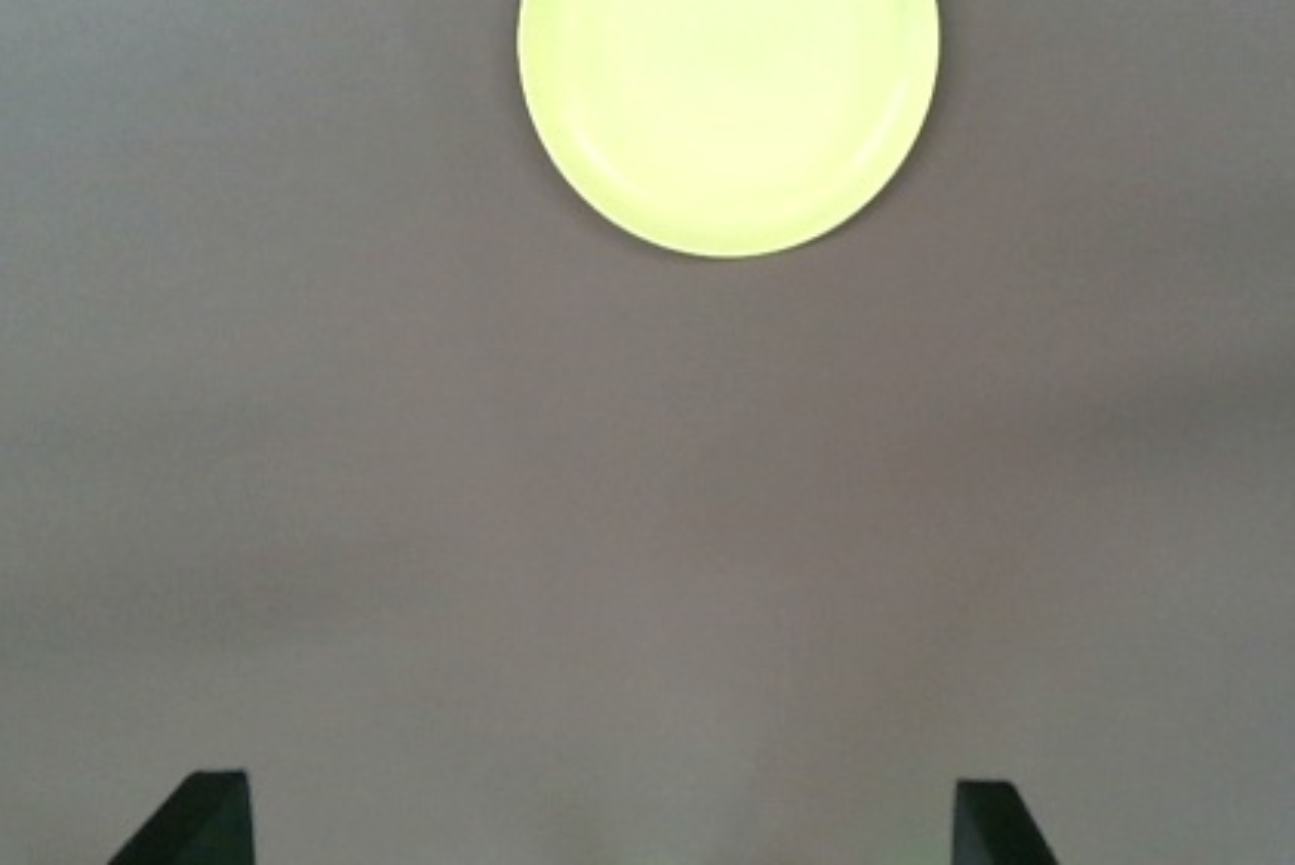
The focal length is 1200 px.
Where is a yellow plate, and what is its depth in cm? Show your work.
Location: (730, 10)
Edge pixels: (518, 40), (936, 40)
Apparent size = 936 - 518 = 418 px
Physical size ≈ 18.4 cm
Depth = focal length · physical size / apparent size = 1200 · 18.4 / 418 = 52.8 cm
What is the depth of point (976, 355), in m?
0.578
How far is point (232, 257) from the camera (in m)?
0.579
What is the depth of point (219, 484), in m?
0.618
